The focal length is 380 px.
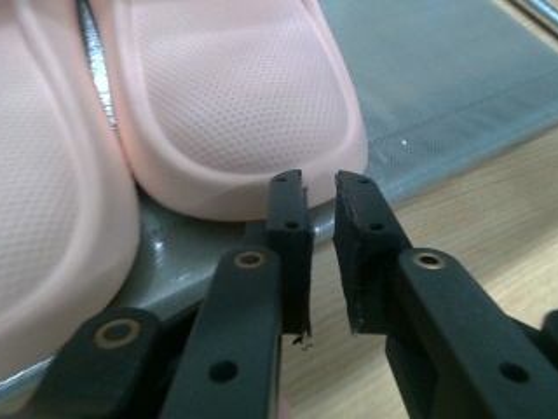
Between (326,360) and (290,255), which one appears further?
(326,360)

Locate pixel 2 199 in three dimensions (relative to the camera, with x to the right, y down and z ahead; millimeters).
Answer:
(-68, -2, 96)

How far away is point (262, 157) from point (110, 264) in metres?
0.053

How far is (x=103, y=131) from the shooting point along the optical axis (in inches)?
4.63

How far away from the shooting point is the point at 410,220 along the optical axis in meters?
0.147

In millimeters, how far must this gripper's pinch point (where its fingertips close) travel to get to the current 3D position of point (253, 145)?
26

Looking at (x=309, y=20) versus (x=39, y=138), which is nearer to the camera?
(x=39, y=138)

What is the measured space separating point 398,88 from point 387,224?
0.126m

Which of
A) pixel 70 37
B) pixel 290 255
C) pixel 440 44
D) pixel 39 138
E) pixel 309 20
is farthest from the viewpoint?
pixel 440 44

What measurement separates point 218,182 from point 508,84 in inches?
6.70

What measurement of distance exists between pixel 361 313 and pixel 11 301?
78mm

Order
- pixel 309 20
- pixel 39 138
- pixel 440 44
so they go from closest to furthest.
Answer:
pixel 39 138, pixel 309 20, pixel 440 44

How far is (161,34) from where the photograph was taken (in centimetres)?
13.8

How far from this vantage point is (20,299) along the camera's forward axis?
8.7 cm

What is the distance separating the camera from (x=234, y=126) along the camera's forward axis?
12.1 centimetres

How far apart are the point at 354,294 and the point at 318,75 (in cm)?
9.0

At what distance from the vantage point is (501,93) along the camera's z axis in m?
0.189

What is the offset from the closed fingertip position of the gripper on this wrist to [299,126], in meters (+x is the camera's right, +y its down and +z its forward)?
(-0.002, -0.023, 0.019)

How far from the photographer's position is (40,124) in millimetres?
110

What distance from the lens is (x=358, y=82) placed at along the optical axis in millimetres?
181

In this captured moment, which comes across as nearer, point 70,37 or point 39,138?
point 39,138

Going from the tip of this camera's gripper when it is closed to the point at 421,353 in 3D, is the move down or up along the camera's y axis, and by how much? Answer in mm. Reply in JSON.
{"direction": "down", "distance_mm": 30}

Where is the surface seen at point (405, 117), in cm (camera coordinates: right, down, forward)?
(5.9, -4.3, 17.3)

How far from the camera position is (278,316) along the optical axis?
0.199 feet

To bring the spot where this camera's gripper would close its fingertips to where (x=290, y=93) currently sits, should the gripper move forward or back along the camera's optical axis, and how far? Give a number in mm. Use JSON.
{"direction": "forward", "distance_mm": 25}

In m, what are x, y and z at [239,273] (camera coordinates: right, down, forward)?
(-0.007, 0.012, 0.071)
